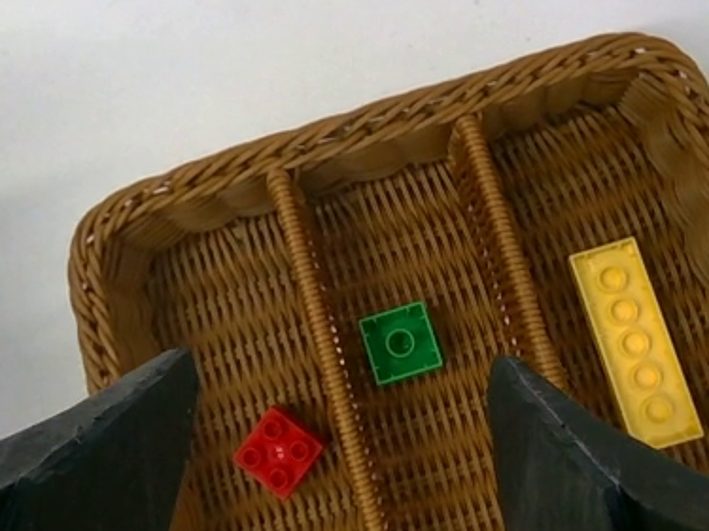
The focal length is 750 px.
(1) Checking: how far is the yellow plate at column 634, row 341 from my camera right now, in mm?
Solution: 337
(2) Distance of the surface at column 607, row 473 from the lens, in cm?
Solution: 8.5
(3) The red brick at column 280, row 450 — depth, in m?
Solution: 0.339
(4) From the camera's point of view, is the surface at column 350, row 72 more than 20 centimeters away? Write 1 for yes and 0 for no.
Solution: 1
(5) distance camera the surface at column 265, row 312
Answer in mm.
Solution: 372
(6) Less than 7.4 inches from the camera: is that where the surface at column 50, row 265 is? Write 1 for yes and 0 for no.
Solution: 0
